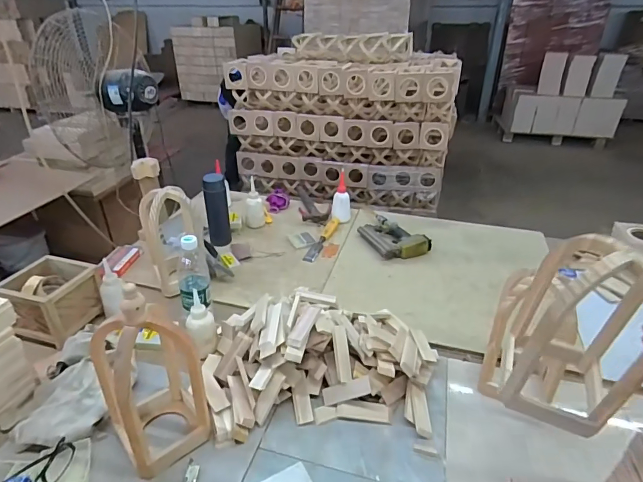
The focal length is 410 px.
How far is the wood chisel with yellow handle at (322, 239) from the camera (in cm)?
125.3
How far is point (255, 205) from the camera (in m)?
1.270
